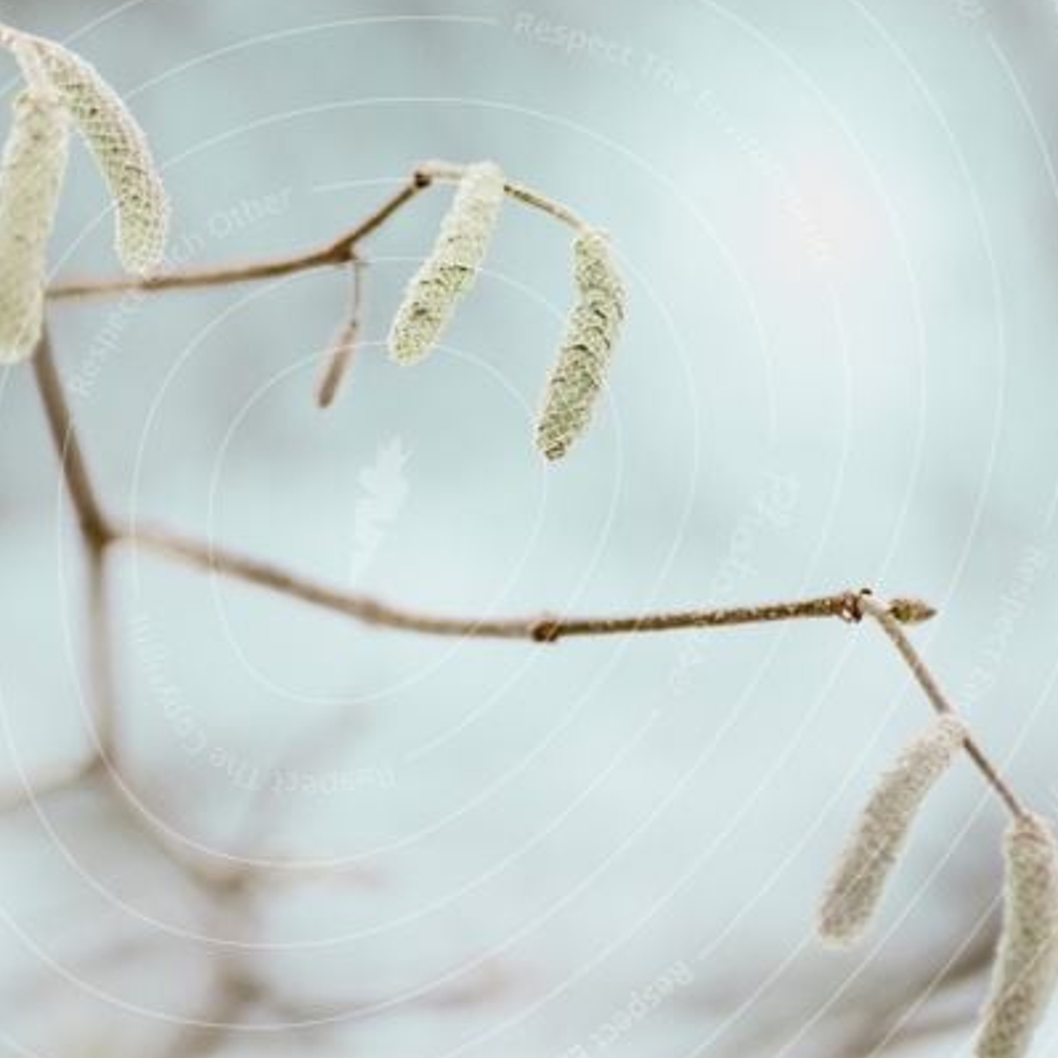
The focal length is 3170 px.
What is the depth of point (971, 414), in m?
0.367
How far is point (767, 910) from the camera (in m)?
0.357
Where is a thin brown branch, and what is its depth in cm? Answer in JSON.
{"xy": [494, 629], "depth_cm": 33.9}
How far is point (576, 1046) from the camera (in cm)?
35.2
